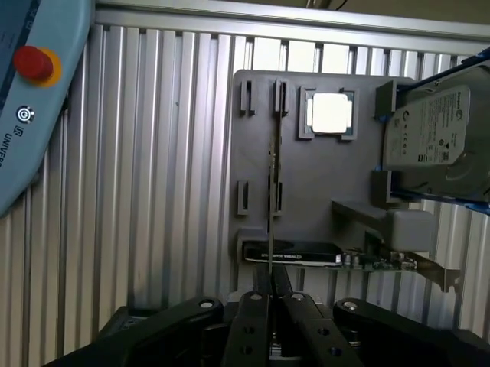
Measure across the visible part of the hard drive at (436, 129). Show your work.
Actual size: about 10.2 cm
Edges: (436, 79), (436, 198)
Size in the image = 198 - 79 = 119 px
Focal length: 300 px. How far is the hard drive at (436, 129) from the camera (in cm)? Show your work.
Distance = focal length * actual size / size in the image = 300 * 10.2 / 119 = 25.7 cm
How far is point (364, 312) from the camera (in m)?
0.097
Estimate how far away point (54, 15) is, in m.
0.284
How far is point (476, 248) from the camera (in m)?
0.362
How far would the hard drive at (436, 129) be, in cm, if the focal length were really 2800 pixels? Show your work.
Distance = focal length * actual size / size in the image = 2800 * 10.2 / 119 = 240.0 cm
